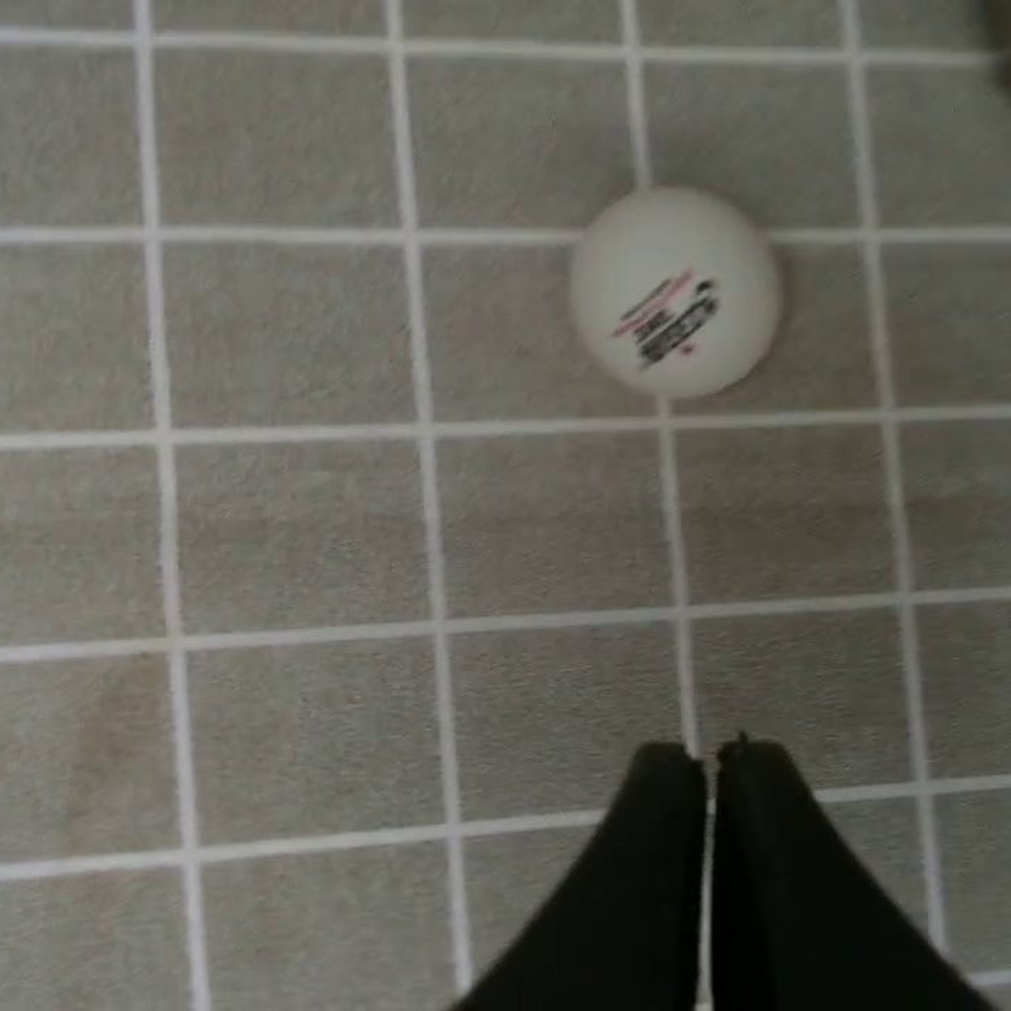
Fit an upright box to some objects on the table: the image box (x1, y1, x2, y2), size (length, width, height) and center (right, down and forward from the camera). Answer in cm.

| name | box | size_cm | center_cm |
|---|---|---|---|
| white ping pong ball | [570, 188, 782, 399] | [3.7, 3.5, 3.9] | [3.0, -3.8, 24.0] |

